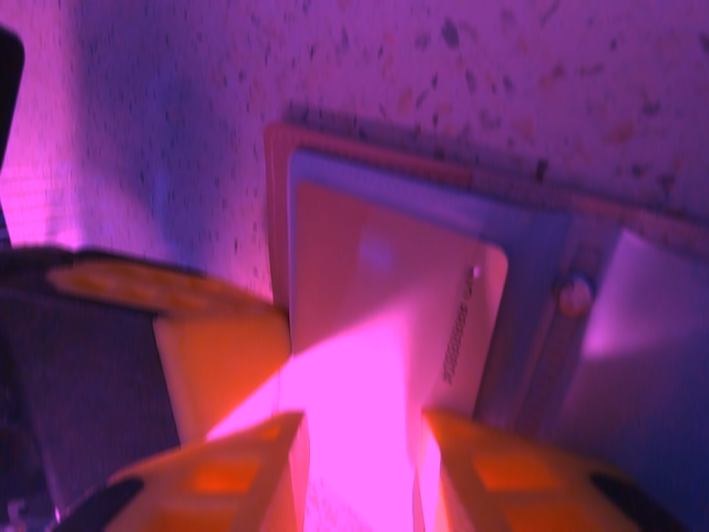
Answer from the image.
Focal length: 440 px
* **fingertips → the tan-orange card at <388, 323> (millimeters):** 24
